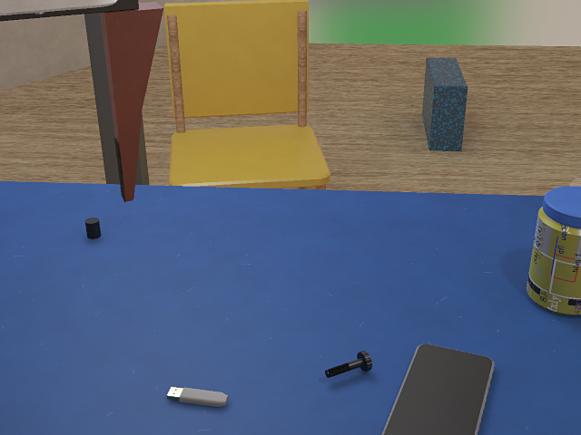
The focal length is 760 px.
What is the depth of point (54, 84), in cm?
435.9
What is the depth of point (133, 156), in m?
0.411
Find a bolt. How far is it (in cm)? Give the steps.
Position in the image: (359, 362)
Endpoints: (325, 374), (371, 359)
Size in pixels = √((371 - 325)² + (374 - 359)²) = 48 px
Actual size ≈ 4.6 cm
Distance = focal length × actual size / size in pixels = 760 × 4.6 / 48 = 72.8 cm
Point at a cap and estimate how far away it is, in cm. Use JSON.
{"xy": [93, 227], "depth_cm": 94.9}
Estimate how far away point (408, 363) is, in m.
0.730
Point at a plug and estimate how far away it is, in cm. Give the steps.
Position in the image: (198, 396)
Endpoints: (168, 393), (227, 400)
Size in pixels = √((227 - 168)² + (400 - 393)²) = 59 px
Actual size ≈ 5.4 cm
Distance = focal length × actual size / size in pixels = 760 × 5.4 / 59 = 69.6 cm
